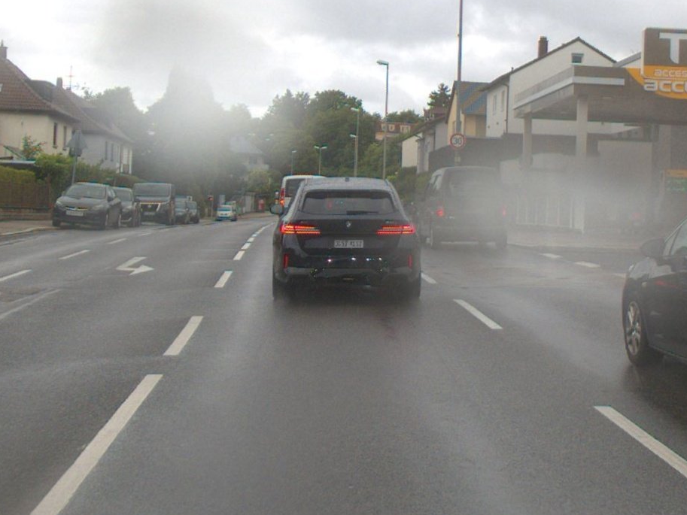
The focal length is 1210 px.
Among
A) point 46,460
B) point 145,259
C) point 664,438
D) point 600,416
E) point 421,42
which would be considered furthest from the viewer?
point 421,42

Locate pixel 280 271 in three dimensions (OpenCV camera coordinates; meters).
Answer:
(-0.73, 0.15, 14.32)

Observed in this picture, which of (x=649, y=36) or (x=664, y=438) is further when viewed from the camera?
(x=649, y=36)

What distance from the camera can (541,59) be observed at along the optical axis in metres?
78.4

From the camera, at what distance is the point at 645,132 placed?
59.2 m

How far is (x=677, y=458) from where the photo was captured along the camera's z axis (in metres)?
6.70

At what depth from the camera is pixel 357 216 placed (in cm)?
1447

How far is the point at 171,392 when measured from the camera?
8.88m

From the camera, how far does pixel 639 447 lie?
23.4 feet

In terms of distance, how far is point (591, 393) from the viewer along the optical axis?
874 centimetres

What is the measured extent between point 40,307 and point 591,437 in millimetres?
9082

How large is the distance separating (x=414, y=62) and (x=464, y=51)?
192 cm

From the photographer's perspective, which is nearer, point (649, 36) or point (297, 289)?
point (297, 289)

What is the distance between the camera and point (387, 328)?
14.4 metres

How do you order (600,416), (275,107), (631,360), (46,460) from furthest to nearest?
(275,107) > (631,360) > (600,416) > (46,460)

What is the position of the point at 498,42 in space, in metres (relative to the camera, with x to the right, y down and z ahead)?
(5.78, -7.62, 44.67)

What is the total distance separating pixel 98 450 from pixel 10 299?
8677 millimetres

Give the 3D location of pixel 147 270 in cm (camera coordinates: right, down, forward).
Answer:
(-323, 19, 2027)

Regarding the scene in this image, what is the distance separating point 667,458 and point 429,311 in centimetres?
774

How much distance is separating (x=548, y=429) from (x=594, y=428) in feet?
0.97

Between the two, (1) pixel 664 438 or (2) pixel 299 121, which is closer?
(1) pixel 664 438

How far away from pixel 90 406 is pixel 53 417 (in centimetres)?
40

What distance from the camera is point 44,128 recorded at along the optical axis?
260 ft
